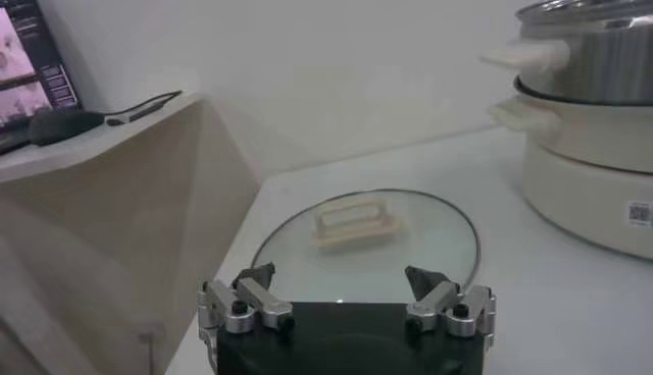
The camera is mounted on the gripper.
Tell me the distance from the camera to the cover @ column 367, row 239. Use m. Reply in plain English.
About 0.429 m.
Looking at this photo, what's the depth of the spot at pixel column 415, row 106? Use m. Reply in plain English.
I'd estimate 0.647 m.
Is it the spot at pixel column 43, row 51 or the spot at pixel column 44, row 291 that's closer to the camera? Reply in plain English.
The spot at pixel column 43, row 51, it seems.
